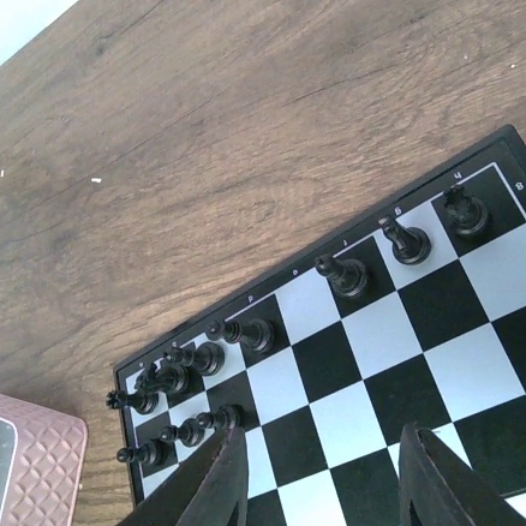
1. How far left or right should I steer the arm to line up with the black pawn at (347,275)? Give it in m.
right by 0.012 m
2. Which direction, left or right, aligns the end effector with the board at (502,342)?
right
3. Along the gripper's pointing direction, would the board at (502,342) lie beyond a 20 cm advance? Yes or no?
no
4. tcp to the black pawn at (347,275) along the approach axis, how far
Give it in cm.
roughly 12.7 cm
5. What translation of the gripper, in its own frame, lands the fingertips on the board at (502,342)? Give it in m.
right by 0.074 m, down by 0.030 m, forward by 0.093 m
